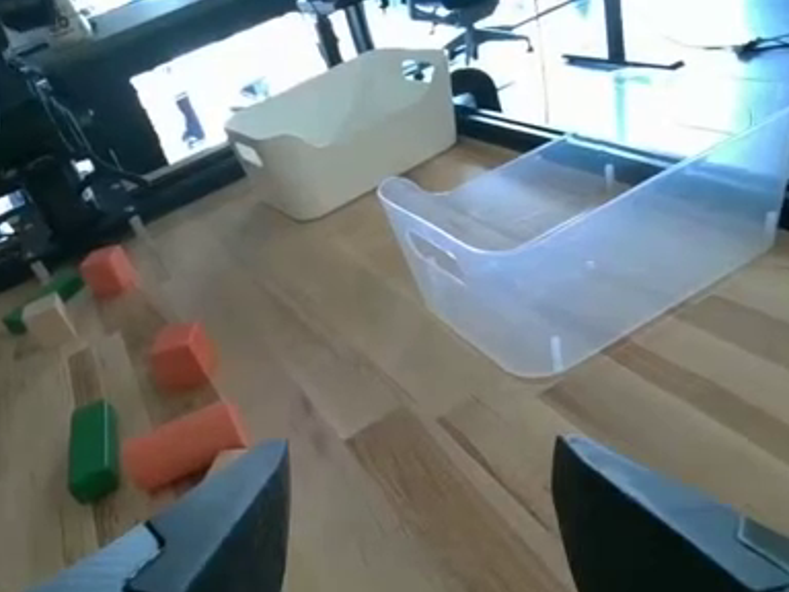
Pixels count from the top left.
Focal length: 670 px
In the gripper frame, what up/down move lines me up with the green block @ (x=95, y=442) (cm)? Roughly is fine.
down 13
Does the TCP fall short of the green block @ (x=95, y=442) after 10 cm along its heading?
yep
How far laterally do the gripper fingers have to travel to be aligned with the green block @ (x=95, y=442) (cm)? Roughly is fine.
left 17
